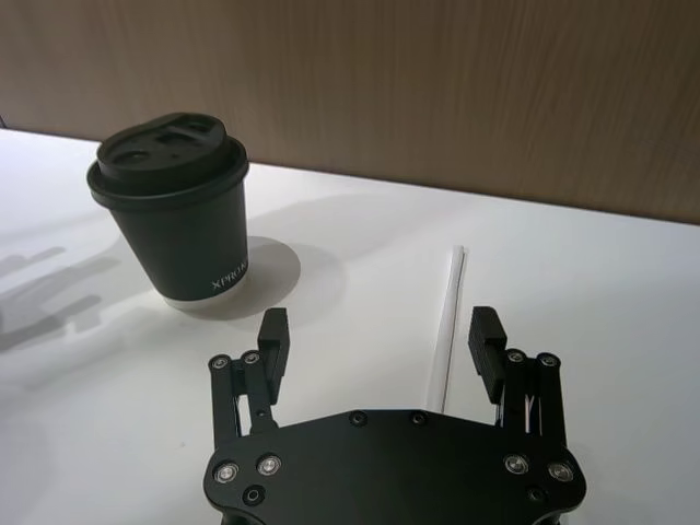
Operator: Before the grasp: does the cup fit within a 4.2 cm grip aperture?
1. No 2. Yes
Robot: 1
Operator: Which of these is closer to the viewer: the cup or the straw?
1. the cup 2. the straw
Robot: 1
